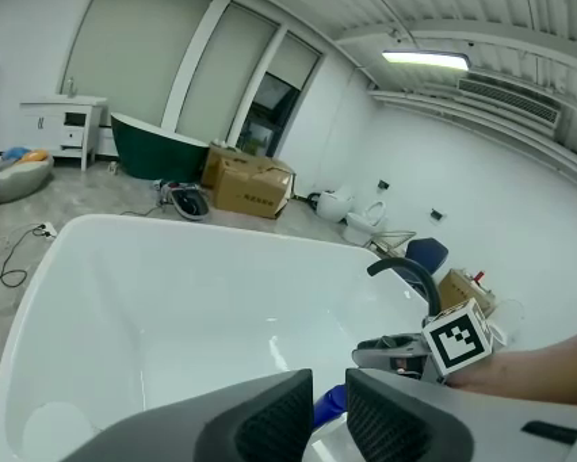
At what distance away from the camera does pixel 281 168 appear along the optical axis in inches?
95.70

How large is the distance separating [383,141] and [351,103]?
944 millimetres

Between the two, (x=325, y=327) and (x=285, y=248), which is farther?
(x=325, y=327)

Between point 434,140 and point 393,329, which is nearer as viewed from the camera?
point 393,329

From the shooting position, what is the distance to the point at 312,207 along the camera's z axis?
13.306ft

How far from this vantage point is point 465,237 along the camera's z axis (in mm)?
2224

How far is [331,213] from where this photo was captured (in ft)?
12.047

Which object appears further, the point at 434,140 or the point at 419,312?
the point at 434,140

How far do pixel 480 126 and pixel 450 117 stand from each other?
51.7 centimetres

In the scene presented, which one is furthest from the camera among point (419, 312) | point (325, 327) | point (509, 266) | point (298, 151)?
point (298, 151)

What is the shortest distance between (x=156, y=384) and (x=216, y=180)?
2.255m

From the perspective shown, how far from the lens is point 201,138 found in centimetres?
308.8

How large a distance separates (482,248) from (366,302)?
229.9 centimetres

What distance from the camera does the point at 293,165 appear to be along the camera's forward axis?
3808 millimetres

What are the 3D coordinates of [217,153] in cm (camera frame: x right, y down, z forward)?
(-90.4, -98.3, 259.3)

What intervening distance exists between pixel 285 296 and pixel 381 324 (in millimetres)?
578

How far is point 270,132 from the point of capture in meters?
3.630

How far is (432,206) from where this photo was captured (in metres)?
2.703

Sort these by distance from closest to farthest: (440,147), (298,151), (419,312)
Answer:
(419,312) < (440,147) < (298,151)

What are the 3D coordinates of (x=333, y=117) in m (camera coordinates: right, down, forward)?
(0.761, -2.129, 3.593)

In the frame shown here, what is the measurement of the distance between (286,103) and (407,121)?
215.0cm

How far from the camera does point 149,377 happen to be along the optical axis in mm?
616

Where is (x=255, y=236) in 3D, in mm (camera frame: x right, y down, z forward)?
(-141, 21, 880)
